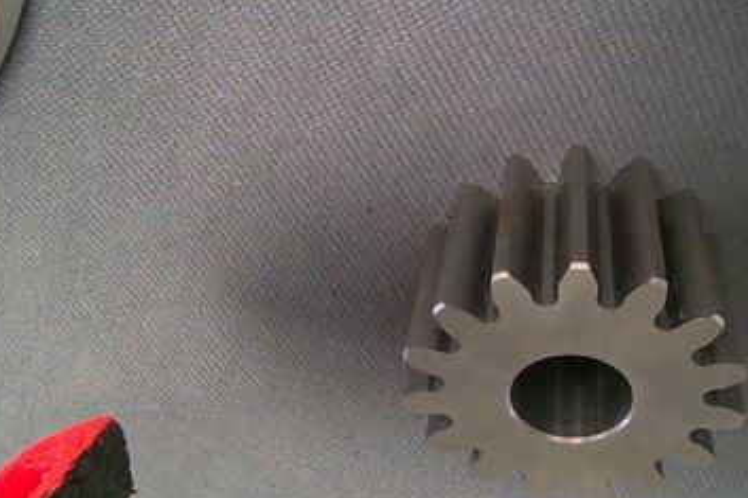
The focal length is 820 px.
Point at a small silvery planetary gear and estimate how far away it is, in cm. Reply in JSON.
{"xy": [568, 348], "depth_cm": 9.4}
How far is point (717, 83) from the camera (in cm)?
9.9
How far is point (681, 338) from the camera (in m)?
0.09
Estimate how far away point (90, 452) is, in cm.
8.8
